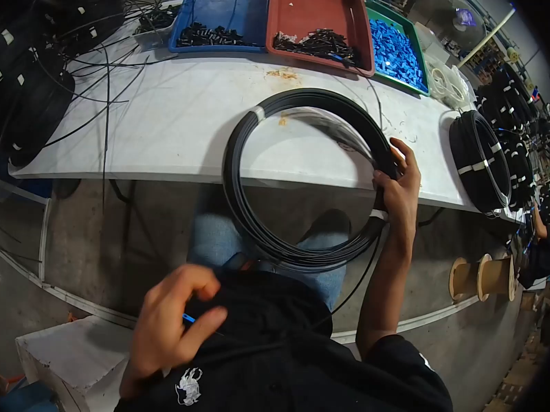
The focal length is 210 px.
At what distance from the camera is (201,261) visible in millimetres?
433

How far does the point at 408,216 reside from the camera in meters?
0.27

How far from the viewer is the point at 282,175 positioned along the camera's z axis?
1.103 ft

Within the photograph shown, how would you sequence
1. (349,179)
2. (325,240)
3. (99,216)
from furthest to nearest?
(99,216) > (325,240) > (349,179)

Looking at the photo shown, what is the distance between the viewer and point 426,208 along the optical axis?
1214 mm

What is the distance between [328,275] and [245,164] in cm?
31.4

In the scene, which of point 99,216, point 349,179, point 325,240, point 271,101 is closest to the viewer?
point 271,101

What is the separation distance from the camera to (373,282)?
1.064 ft

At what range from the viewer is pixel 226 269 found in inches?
16.95

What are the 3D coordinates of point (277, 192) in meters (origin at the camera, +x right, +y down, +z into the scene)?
(0.013, -0.067, 1.085)

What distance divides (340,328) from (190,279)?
1026 millimetres

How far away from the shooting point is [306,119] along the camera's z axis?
368 millimetres

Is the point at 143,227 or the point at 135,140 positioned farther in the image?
the point at 143,227

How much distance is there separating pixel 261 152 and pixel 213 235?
222mm

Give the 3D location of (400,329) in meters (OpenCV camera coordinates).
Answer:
(0.765, 0.719, 0.934)

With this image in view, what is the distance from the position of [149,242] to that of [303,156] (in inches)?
35.44

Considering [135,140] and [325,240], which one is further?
[325,240]

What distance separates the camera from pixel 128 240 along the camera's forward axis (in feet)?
3.02

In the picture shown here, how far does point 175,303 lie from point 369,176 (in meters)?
0.36

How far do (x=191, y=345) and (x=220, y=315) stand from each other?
0.04 m

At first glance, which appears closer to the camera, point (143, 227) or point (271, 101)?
point (271, 101)

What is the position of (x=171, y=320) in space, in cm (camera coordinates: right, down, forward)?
(-9.4, 10.7, 15.8)

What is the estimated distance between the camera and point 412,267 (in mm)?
1112
